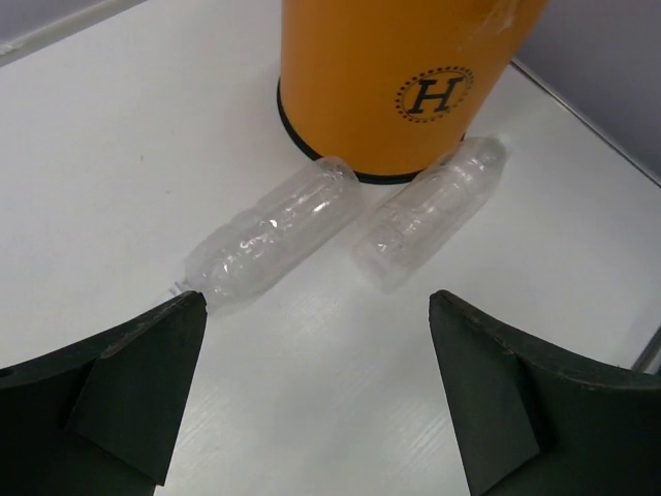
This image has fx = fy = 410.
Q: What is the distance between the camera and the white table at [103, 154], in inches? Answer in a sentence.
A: The camera depth at the white table at [103, 154] is 16.5 inches.
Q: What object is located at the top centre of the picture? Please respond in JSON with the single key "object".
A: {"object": "orange container"}
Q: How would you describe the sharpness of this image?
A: Somewhat soft and slightly blurry
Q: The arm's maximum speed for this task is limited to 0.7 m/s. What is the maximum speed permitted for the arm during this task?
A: 0.7 m/s
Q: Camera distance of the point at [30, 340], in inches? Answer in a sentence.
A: The point at [30, 340] has a depth from the camera of 13.6 inches.
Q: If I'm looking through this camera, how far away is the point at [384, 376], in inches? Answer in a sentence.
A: The estimated depth of the point at [384, 376] from the camera is 14.7 inches.
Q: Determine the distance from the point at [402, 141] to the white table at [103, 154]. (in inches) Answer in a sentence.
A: As the crow flies, the point at [402, 141] to the white table at [103, 154] is 12.1 inches.
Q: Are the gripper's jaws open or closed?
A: Open
